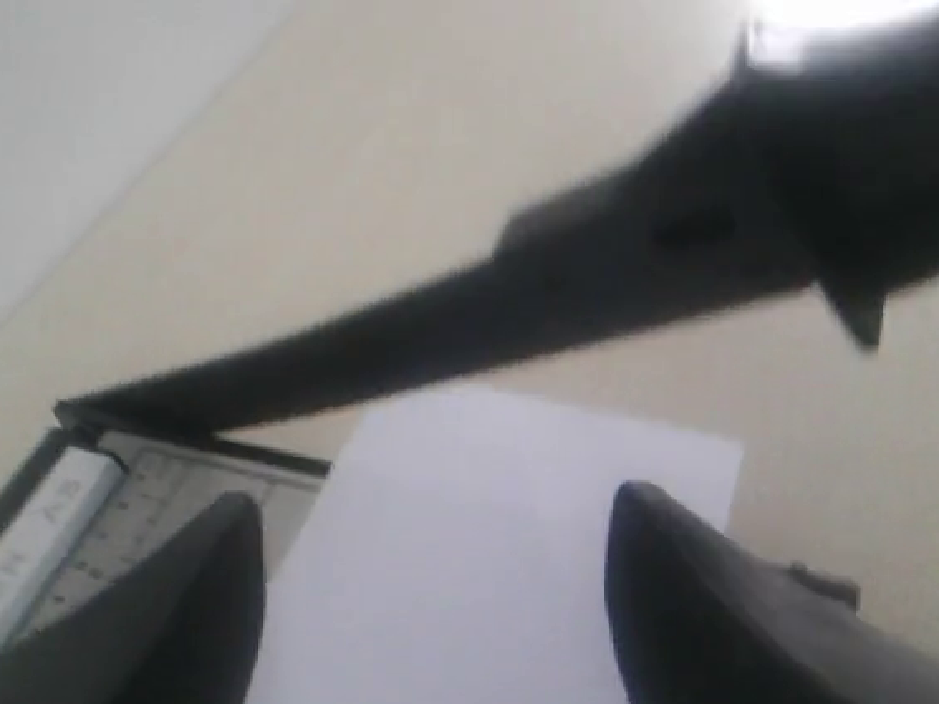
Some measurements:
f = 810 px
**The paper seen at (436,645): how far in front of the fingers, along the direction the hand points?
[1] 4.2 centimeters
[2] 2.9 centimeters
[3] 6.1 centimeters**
3

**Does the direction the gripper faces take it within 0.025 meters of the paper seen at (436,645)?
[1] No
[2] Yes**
1

